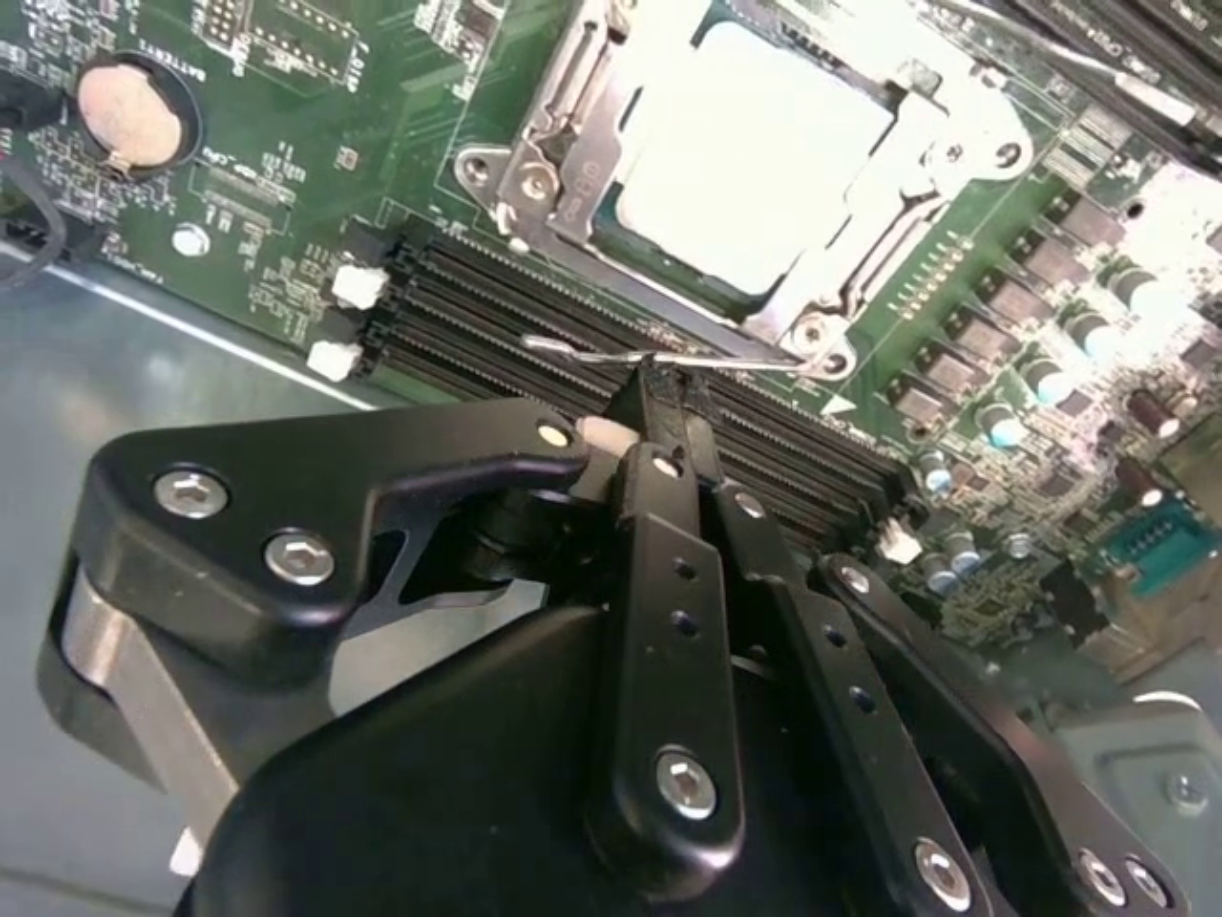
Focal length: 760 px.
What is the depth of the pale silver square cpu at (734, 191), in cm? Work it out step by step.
Physical size ≈ 4.3 cm
Opposite edges: (691, 266), (809, 65)
Size in pixels = √((809 − 691)² + (266 − 65)²) = 233 px
Distance = focal length × physical size ÷ size in pixels = 760 × 4.3 ÷ 233 = 14.0 cm
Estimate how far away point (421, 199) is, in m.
0.164
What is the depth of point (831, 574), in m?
0.115
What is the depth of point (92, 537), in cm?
6.7
